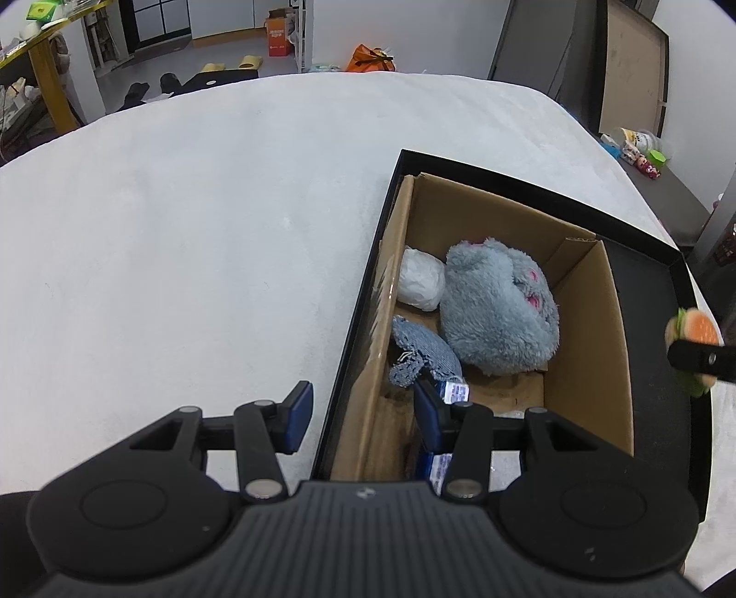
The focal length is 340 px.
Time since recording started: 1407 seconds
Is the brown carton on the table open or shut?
The brown carton is open at the top.
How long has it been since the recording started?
1407 seconds
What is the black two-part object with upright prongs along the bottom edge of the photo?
It is the gripper that the camera is attached to.
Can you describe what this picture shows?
A black robot gripper is above a white table, where an open brown carton holding a fluffy grey item, a blue-grey cloth and other things sits on a black tray.
Tell which is farther away: the point at 519,149 or the denim scrap at pixel 423,352. Return JSON.
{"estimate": "point at 519,149"}
Please determine whether the cardboard box at pixel 584,331 is closer to the camera than the point at 271,237. Return JSON.
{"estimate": true}
